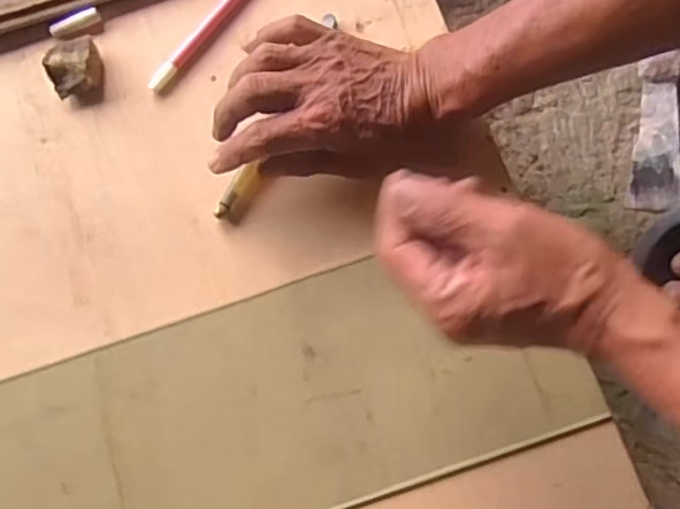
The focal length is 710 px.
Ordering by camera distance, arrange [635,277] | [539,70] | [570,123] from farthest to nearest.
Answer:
[570,123] → [539,70] → [635,277]

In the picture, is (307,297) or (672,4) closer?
(672,4)

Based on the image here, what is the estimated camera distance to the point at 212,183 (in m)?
0.492

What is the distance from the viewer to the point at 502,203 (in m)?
0.338

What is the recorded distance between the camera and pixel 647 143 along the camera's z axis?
20.77 inches

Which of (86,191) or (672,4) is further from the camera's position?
(86,191)

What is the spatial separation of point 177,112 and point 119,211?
0.081 m

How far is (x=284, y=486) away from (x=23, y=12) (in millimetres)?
374

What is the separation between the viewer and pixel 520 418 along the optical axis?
1.529 feet

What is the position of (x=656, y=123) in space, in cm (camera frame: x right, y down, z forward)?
(23.6, -9.8, 52.4)

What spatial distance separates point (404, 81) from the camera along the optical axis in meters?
0.442

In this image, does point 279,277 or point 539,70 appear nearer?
point 539,70

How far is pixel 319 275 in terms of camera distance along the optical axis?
1.571 feet

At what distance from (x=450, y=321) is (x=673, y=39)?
0.196m

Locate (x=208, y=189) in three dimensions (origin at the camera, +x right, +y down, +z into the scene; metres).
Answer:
(-0.091, -0.046, 0.492)

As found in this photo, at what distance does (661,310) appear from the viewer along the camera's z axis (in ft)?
1.050

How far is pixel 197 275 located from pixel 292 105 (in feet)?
0.448

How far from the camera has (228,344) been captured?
0.479m

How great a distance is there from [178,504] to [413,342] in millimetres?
184

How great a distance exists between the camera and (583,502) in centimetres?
46.0

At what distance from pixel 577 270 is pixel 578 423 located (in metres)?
0.179

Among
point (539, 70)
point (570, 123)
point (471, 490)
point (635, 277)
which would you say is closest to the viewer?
point (635, 277)

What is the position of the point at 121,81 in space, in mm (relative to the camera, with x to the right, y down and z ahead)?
(-157, -125, 504)
